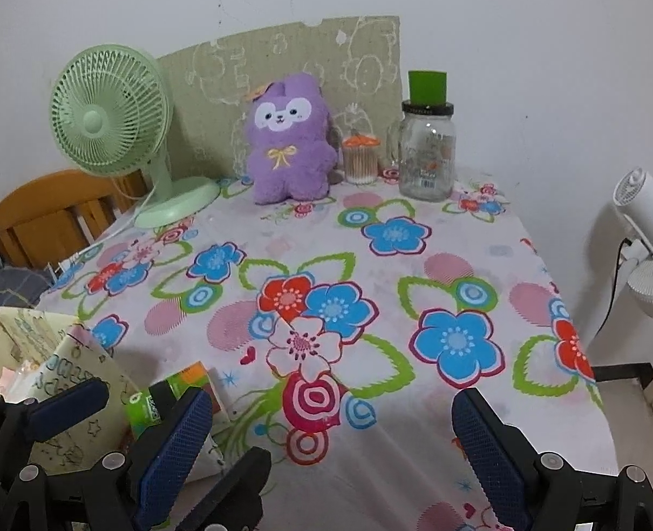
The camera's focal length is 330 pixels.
- Is the purple plush near (288, 140) or is the bench near (442, 234) the farther one from the camera?
A: the purple plush
B: the bench
- A
- The surface at (370, 55) farther than the surface at (72, 143) by?
A: 0.062 meters
B: 0.231 meters
C: 0.096 meters
D: 0.149 meters
- C
- If I'm looking through this camera, how far away is the surface at (235, 134)?
A: 0.590 meters
B: 0.321 meters
C: 1.084 meters
D: 1.991 meters
- A
- From where this photo was taken, how far away is the surface at (260, 94)?
A: 0.492 meters
B: 1.307 meters
C: 0.802 meters
D: 2.131 meters
- A
